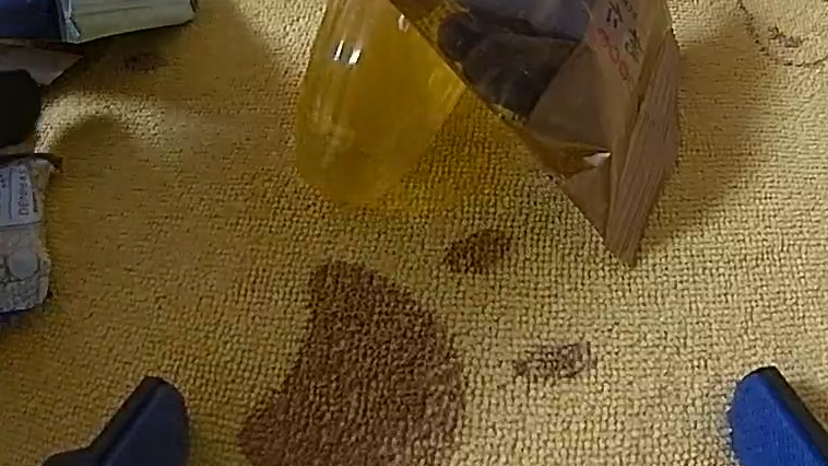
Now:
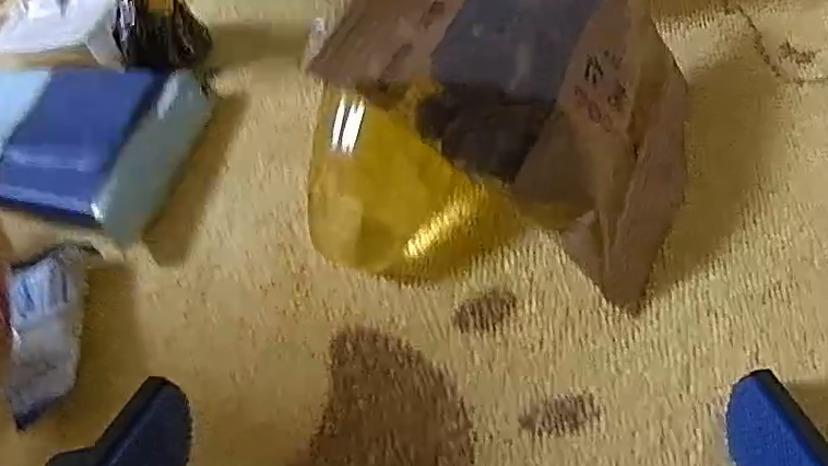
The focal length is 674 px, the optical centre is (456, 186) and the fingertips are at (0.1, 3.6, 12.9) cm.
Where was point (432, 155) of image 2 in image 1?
[446, 80]
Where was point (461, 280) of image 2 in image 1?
[453, 218]
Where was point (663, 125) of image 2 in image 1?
[661, 85]
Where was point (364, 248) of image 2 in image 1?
[352, 177]
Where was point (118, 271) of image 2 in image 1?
[81, 186]
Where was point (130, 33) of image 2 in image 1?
out of view
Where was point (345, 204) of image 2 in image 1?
[339, 127]
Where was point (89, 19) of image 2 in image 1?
out of view
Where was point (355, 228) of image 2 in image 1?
[345, 154]
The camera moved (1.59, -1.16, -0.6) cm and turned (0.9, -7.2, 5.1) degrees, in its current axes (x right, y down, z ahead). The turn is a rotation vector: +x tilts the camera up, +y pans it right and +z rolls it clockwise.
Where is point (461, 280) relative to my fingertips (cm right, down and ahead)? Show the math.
In image 1: (453, 218)
Lens distortion: small
With the camera's turn undone = (453, 218) rotated by (-0.9, 7.2, -5.1) degrees = (541, 225)
Shift in x = 541 − 461 = 80 px
Pixels from centre = 541 − 456 = 85 px
Depth = (focal length × move right − pixels from centre × move ahead) ÷ shift = (674 × 1.59 − 85 × (-0.6)) ÷ 80 = (1071.66 − (-51)) ÷ 80 = 1122.66 ÷ 80 = 14.0 cm
Right of the camera = (x − centre x) × depth ÷ focal length = (461 − 456) × 14.0 ÷ 674 = 0.1 cm
Down from the camera = (y − centre y) × depth ÷ focal length = (280 − 186) × 14.0 ÷ 674 = 2.0 cm
From the fingertips = (right, down, depth) − fingertips = (0.1, 2.0, 14.0) − (0.1, 3.6, 12.9) = (0.0, -1.6, 1.1) cm
Would the fingertips close on that exact spot? maybe
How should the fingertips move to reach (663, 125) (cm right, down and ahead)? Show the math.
In image 1: (661, 85)
Lens distortion: small
With the camera's turn undone = (661, 85) rotated by (-0.9, 7.2, -5.1) degrees = (747, 69)
Shift in x = 747 − 663 = 84 px
Pixels from centre = 747 − 456 = 291 px
Depth = (focal length × move right − pixels from centre × move ahead) ÷ shift = (674 × 1.59 − 291 × (-0.6)) ÷ 84 = (1071.66 − (-174.6)) ÷ 84 = 1246.26 ÷ 84 = 14.8 cm
Right of the camera ≈ 4.7 cm
Down from the camera ≈ -1.4 cm
From the fingertips = (right, down, depth) − fingertips = (4.7, -1.4, 14.8) − (0.1, 3.6, 12.9) = (4.6, -5.0, 1.9) cm
Would the fingertips close on that exact spot? no
